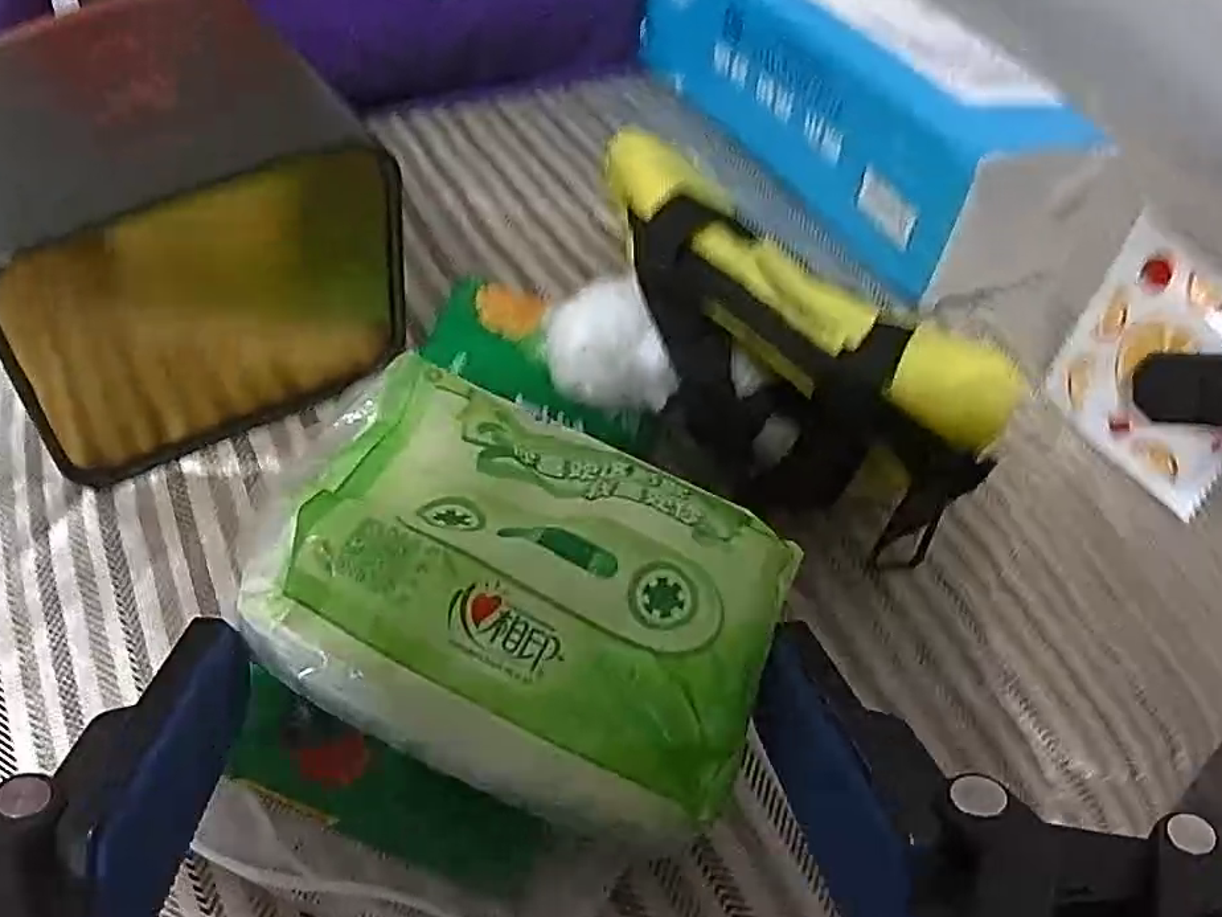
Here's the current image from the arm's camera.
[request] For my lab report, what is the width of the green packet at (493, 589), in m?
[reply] Approximately 0.069 m
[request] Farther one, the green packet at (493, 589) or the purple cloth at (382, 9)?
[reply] The purple cloth
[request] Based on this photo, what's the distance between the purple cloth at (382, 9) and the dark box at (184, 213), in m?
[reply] Approximately 0.147 m
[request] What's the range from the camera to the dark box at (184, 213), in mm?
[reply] Approximately 127 mm
